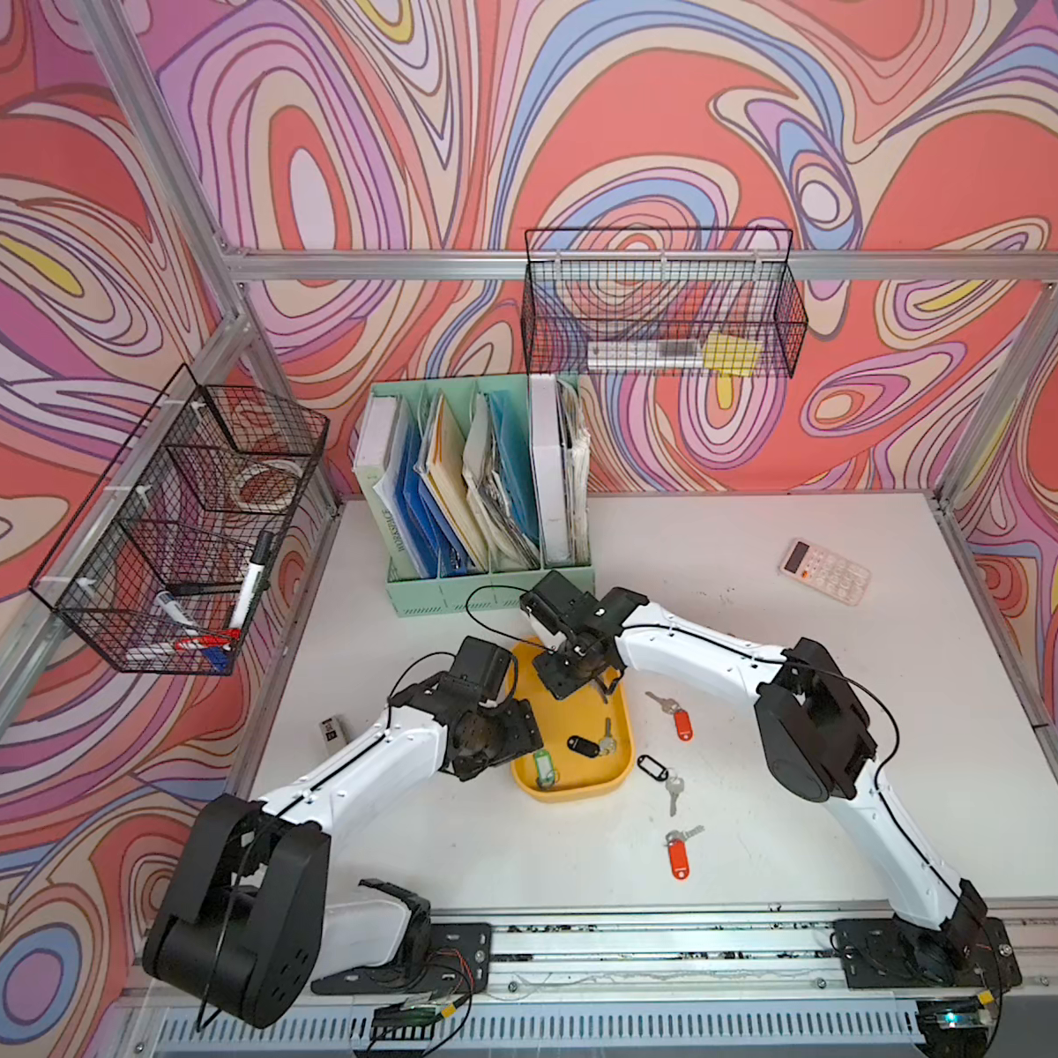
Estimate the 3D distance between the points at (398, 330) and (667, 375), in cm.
43.8
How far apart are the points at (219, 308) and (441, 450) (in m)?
0.379
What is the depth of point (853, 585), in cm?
108.8
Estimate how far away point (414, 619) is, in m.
1.051
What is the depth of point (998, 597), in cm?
111.4
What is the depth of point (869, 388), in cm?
109.8
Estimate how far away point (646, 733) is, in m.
0.942
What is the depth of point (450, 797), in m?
0.873
